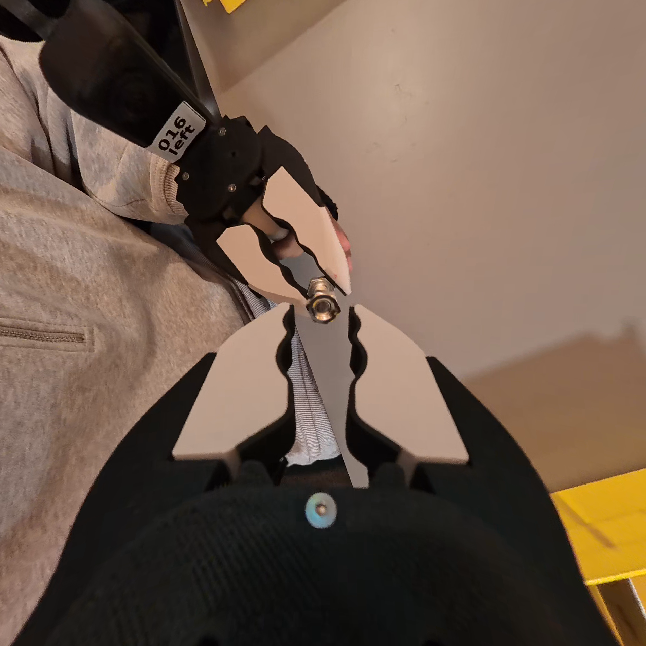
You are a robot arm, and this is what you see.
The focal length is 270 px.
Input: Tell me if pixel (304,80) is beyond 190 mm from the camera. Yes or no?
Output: yes
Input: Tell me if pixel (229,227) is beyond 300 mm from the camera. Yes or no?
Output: no
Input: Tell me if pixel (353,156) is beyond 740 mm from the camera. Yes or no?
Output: no
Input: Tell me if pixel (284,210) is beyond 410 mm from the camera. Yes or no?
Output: no
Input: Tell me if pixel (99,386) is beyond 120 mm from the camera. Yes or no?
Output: yes
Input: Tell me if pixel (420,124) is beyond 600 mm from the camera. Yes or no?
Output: no
